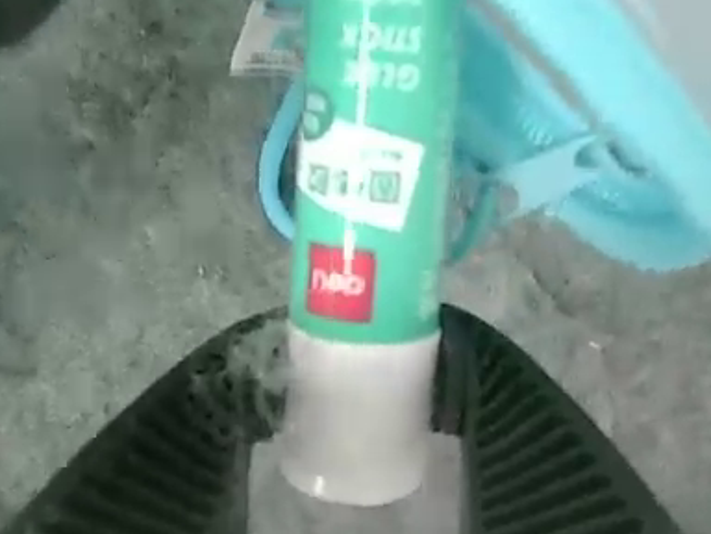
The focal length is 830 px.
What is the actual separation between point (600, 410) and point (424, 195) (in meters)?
0.180

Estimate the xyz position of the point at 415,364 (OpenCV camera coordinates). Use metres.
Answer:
(0.008, 0.013, 0.109)

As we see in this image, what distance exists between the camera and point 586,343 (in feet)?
0.831

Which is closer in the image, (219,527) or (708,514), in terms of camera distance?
(219,527)

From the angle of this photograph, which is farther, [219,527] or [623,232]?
[623,232]

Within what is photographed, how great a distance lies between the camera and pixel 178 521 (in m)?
0.091

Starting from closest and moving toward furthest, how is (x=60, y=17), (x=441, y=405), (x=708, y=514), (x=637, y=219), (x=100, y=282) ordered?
(x=441, y=405)
(x=637, y=219)
(x=60, y=17)
(x=100, y=282)
(x=708, y=514)

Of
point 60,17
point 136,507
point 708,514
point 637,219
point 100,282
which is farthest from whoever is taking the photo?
point 708,514

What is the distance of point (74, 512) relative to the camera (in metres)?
0.089

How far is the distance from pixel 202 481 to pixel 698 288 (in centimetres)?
19.3

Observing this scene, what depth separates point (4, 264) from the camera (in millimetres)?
246

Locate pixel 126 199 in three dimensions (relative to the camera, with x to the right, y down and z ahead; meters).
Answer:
(-0.064, -0.019, 0.238)

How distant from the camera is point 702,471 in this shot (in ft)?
0.882

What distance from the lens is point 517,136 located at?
13.5 cm

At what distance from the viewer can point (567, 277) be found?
246 mm

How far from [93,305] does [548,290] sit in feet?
0.438

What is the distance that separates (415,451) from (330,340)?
2.0 centimetres

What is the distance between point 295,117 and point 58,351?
10.0 centimetres

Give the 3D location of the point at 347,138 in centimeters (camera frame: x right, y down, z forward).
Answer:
(-0.1, -1.6, 10.0)

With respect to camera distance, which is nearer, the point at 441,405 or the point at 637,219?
the point at 441,405

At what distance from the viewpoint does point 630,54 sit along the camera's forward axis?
0.367 feet

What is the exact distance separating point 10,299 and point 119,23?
0.285ft

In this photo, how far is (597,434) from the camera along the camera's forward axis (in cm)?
9.9
